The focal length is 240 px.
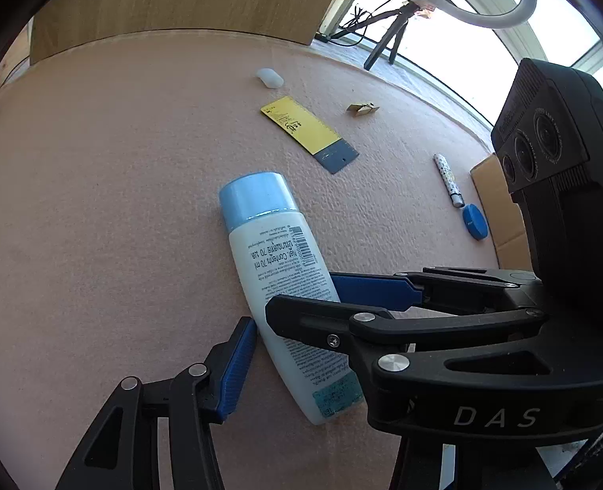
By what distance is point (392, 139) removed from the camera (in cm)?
26.4

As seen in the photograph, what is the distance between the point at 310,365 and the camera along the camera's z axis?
0.347 ft

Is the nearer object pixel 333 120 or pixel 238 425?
pixel 238 425

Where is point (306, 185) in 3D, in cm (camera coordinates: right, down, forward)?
(0.4, -4.5, 18.1)

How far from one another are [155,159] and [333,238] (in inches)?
5.60

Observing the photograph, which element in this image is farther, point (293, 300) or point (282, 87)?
point (282, 87)

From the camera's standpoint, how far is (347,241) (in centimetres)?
17.5

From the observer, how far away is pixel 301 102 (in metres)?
0.226

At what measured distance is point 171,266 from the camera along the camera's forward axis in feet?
0.403

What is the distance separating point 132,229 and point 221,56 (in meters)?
0.245

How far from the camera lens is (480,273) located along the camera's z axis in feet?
0.388

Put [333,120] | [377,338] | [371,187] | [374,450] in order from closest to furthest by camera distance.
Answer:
1. [377,338]
2. [374,450]
3. [371,187]
4. [333,120]

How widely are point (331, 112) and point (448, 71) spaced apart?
64.2 cm

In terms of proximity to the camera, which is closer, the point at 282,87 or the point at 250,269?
the point at 250,269

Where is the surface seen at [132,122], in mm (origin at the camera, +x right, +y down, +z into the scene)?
(-139, -102, 146)

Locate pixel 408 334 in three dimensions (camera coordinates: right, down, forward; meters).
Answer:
(0.029, 0.024, 0.058)

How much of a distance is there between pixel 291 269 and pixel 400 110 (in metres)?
0.340

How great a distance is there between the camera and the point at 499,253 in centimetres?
26.8

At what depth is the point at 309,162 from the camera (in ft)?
0.631

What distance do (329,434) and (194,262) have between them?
0.132 m

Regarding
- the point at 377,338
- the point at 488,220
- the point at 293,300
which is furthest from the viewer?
the point at 488,220

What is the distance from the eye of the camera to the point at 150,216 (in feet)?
0.421

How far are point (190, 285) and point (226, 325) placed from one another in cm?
3.0
